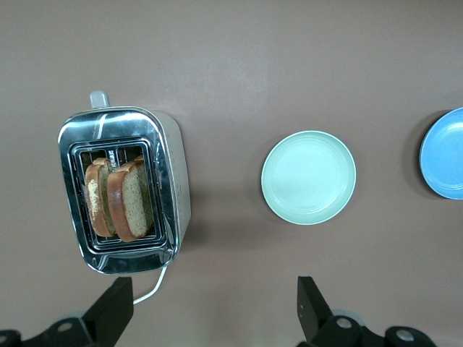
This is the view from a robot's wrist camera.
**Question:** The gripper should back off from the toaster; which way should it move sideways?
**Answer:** right

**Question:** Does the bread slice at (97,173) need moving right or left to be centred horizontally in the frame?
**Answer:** right

